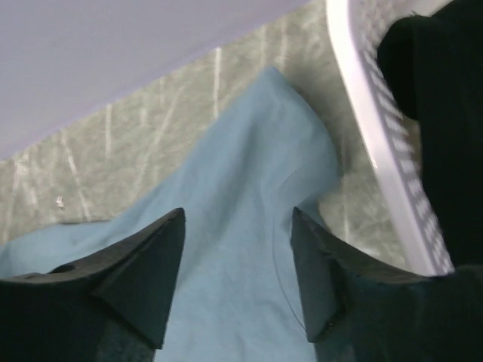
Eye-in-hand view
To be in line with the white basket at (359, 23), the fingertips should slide 5.9 centimeters to the right.
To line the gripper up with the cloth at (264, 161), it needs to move 1.9 centimeters to the right.
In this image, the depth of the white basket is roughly 14.1 centimeters.
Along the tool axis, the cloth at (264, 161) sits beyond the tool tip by 9.1 centimeters.
